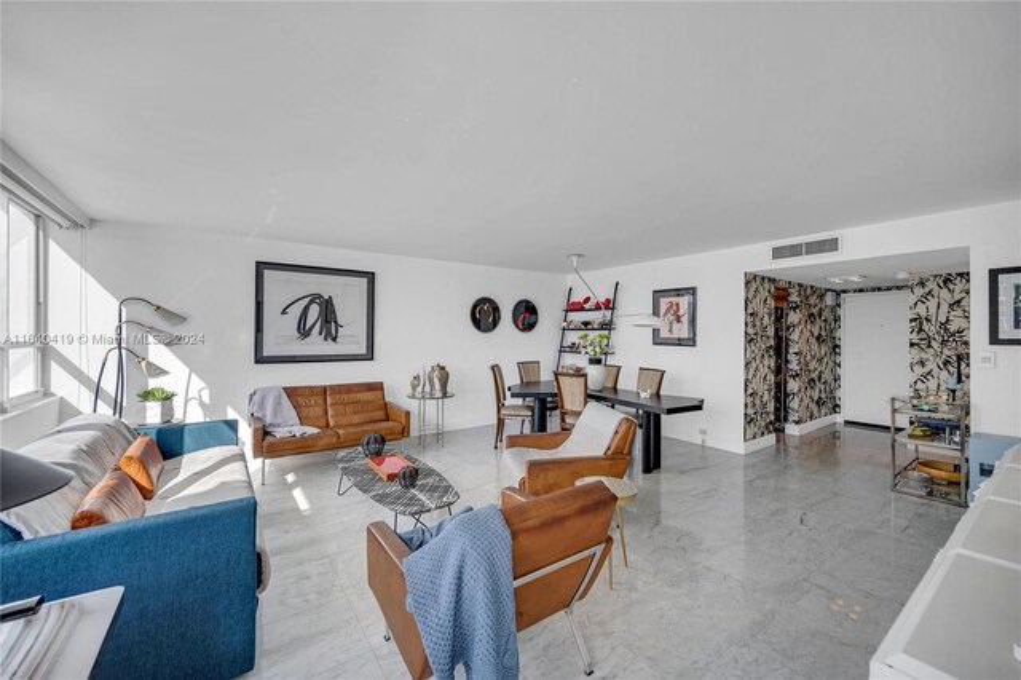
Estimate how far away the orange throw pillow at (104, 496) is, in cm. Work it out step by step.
Edge pixels: (71, 517), (146, 503)
True span ~ 34.3 cm
Apparent span = sqrt((146 - 71)**2 + (517 - 503)**2) = 76 px
Focal length ~ 430 px
Distance from the camera = focal length * true span / apparent span = 430 * 34.3 / 76 = 194.1 cm
